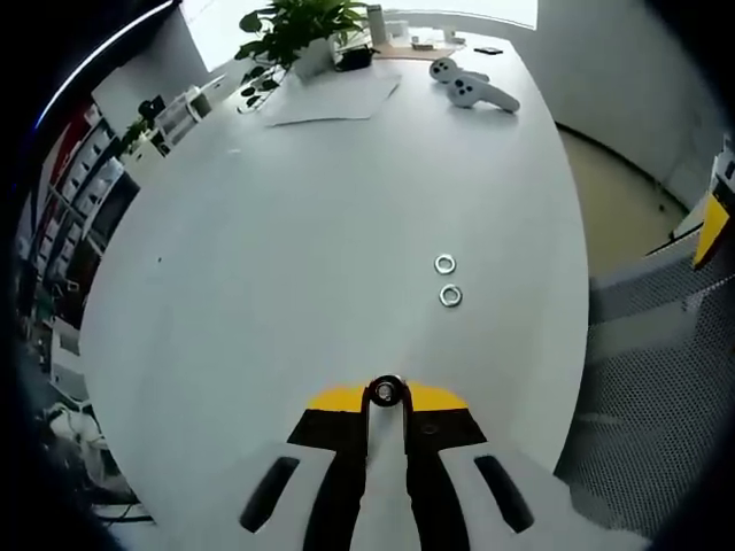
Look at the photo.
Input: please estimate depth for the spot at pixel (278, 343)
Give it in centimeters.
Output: The depth is 20.5 centimeters.
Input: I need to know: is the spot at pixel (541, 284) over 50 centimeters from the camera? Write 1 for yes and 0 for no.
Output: 0
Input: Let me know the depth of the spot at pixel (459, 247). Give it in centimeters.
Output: Somewhere near 22.0 centimeters.
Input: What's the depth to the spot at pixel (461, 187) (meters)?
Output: The spot at pixel (461, 187) sits about 0.250 meters away.
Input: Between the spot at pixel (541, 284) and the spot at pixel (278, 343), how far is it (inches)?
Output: Around 9.9 inches, point to point.
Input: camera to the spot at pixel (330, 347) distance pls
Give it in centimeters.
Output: Roughly 19.8 centimeters.
